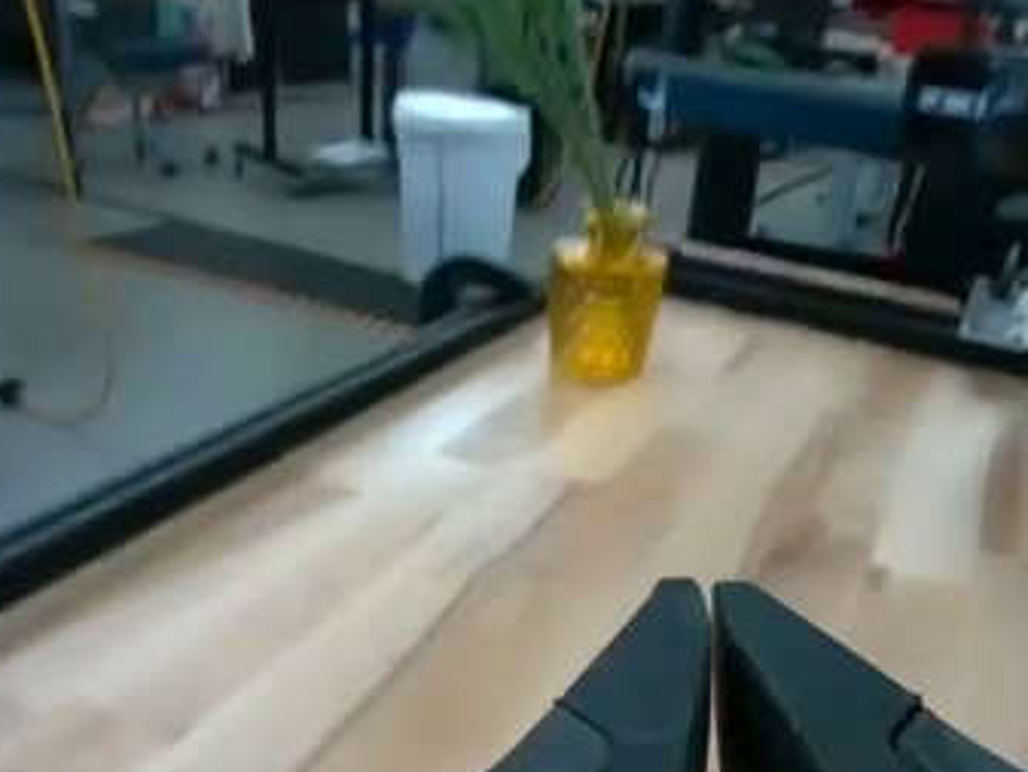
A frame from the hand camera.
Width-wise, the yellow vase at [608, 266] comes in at 0.07 m.
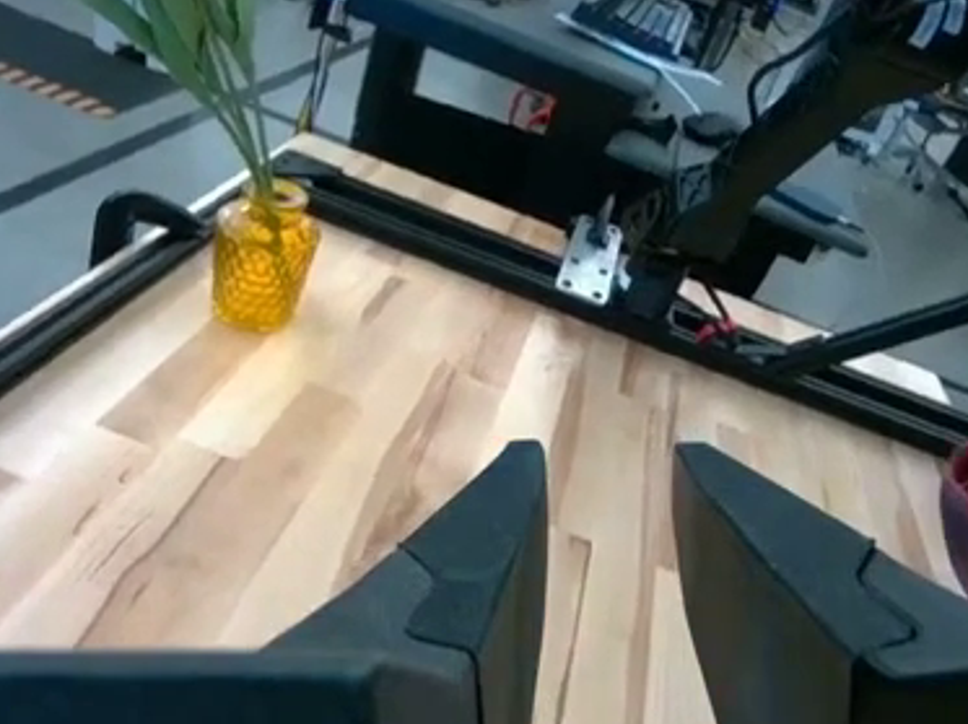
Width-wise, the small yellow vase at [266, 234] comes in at 0.07 m.
